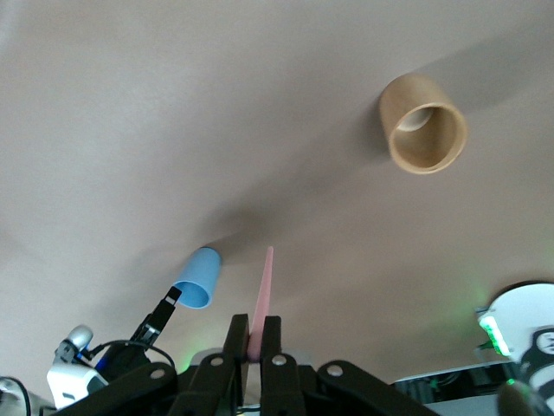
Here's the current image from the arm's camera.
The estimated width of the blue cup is 2.6 inches.
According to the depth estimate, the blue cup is 23.1 inches from the camera.
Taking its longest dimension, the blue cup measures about 4.7 inches.
